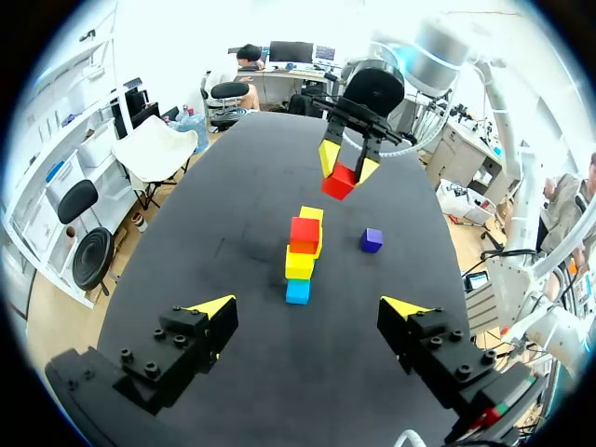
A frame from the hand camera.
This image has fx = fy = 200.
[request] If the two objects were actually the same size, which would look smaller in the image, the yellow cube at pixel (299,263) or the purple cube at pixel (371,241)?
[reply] the purple cube
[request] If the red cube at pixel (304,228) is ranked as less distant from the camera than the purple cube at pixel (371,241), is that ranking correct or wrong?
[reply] correct
